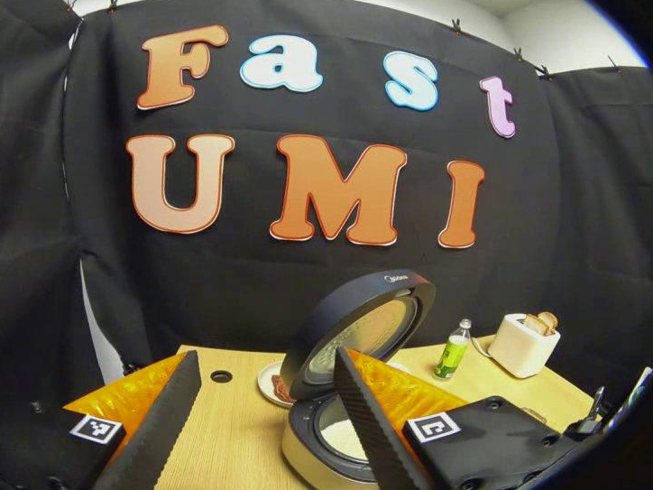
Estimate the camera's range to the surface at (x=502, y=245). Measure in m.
0.944 meters
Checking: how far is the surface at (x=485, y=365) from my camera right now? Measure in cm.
76.0 centimeters
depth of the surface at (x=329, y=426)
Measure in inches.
16.6 inches
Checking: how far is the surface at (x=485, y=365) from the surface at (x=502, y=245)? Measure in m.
0.481 meters
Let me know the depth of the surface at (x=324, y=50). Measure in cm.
68.5 centimeters
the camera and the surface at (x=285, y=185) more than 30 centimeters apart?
Yes
